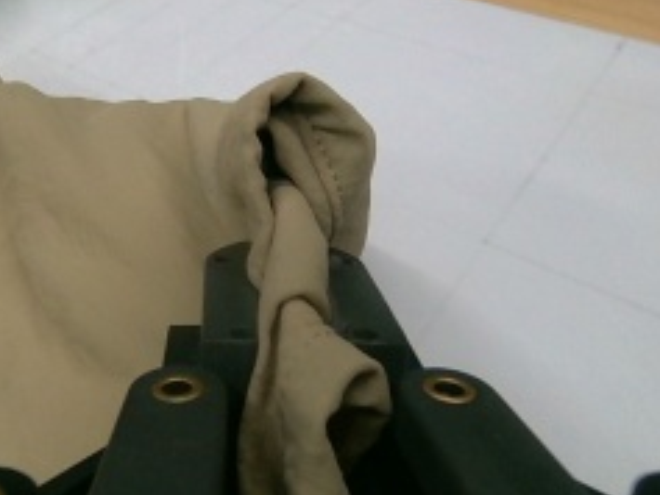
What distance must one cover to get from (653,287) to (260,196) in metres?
0.157

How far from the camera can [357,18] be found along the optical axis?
31.9 cm

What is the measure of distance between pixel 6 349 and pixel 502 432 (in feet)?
0.460

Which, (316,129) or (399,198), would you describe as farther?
(399,198)

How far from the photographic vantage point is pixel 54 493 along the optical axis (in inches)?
2.39

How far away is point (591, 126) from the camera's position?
0.262 meters

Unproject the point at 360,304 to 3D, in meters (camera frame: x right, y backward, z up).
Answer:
(0.004, -0.094, -0.009)

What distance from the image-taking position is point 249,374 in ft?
0.264

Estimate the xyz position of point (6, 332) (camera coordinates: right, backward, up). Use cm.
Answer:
(-9.2, -15.9, -2.4)

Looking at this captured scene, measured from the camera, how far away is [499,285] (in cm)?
20.6

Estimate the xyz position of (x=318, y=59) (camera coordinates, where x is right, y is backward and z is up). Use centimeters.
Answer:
(-0.6, -29.3, 8.8)

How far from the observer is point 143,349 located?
155 millimetres

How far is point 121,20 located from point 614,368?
0.280 metres

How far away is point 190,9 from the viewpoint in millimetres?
324

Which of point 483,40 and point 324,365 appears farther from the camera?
point 483,40

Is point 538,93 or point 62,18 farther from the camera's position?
point 62,18

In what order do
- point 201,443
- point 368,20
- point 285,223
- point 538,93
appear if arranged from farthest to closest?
point 368,20 > point 538,93 > point 285,223 > point 201,443

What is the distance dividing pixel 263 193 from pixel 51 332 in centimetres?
9.4

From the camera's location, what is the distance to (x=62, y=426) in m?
0.141

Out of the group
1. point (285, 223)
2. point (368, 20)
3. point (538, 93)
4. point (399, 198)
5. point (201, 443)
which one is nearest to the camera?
point (201, 443)

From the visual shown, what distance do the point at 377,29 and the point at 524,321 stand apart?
17.7cm

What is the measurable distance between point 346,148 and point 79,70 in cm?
22.3

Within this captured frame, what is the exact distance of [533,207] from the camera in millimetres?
230
